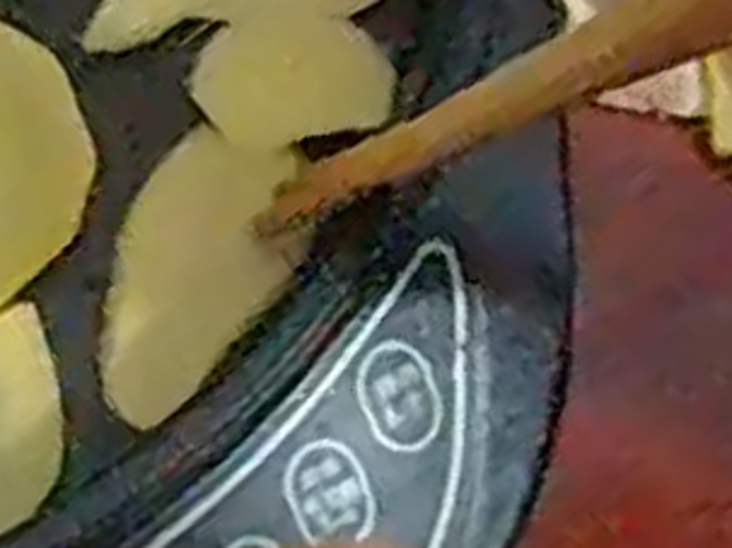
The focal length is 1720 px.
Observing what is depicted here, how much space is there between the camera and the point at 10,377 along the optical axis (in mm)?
275

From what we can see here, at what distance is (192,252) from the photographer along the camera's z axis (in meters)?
0.284

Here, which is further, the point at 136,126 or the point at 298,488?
the point at 136,126

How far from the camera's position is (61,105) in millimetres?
290

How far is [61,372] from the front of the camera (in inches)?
10.87

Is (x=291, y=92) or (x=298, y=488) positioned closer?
(x=298, y=488)

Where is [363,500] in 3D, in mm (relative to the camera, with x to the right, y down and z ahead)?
(-1, 34, 265)

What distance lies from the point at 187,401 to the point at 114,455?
0.047 ft

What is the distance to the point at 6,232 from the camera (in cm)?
28.0

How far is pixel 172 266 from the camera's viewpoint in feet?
0.928

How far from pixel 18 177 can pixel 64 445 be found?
0.046 m

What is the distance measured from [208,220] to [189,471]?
0.044 metres

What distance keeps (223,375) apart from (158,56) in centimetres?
5.9

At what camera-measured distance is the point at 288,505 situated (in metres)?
0.262

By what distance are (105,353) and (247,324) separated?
24mm

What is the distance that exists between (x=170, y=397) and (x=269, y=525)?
0.093 ft

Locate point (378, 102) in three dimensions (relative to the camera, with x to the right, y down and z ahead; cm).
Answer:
(0.2, -3.0, 29.7)

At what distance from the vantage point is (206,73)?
0.969ft

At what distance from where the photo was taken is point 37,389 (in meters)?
0.275

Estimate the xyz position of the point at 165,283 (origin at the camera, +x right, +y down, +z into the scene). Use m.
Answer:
(-0.033, 0.002, 0.282)
